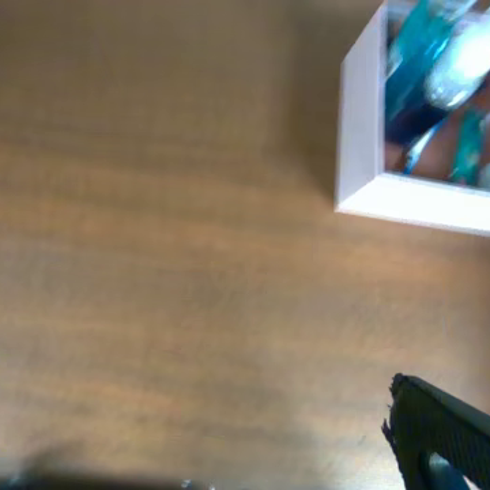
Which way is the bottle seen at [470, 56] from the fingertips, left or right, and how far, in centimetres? 24.8 cm to the right.
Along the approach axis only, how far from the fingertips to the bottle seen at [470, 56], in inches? ~13.5 in.
